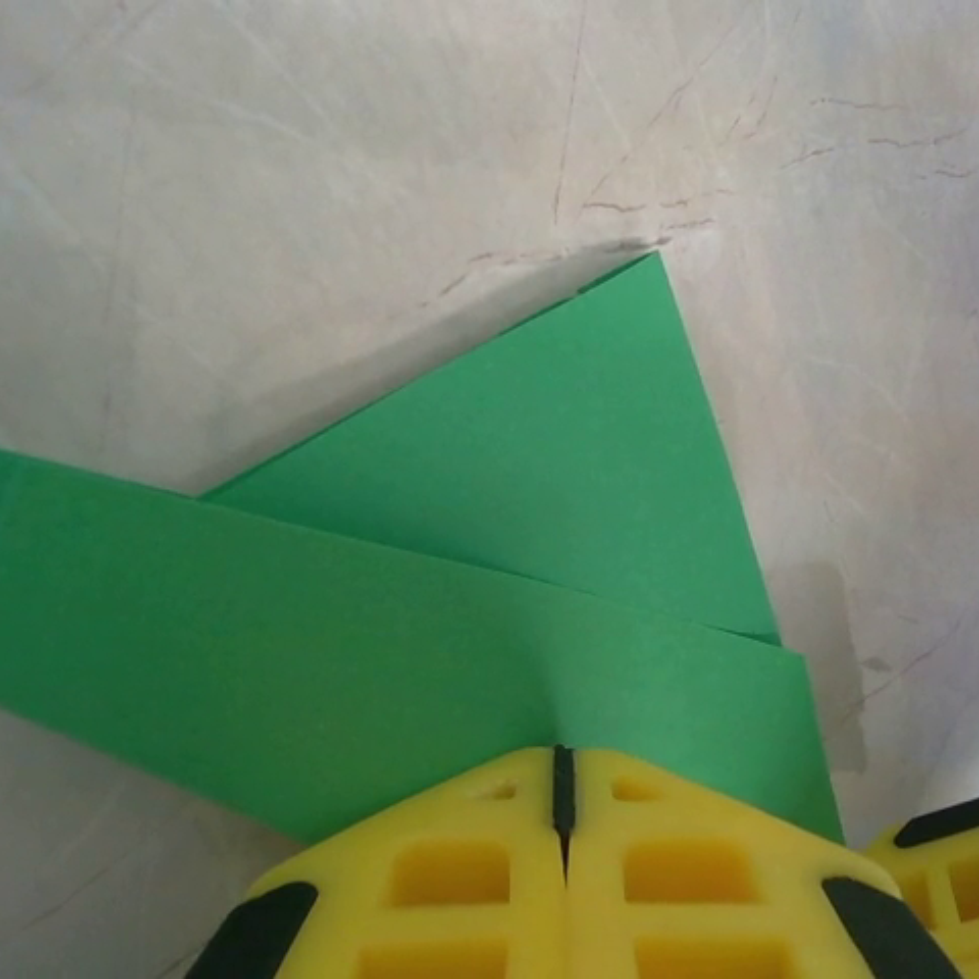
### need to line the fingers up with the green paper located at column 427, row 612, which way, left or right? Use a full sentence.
For alignment with the green paper located at column 427, row 612, the direction of travel is left.

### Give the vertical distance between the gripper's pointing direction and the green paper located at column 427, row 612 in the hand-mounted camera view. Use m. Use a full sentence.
Aligning the fingers with the green paper located at column 427, row 612, as seen in the wrist camera, takes a vertical move of 0.026 m up.

